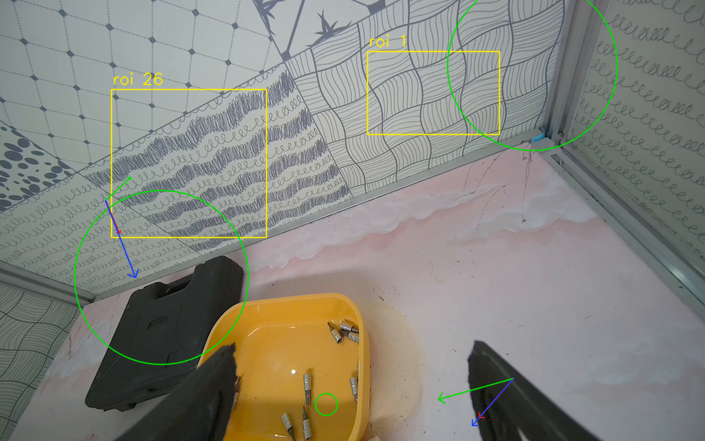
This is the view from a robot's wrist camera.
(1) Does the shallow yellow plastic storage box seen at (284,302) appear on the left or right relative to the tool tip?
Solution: left
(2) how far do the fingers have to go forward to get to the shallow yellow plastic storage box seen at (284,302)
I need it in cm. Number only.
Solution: 20.2
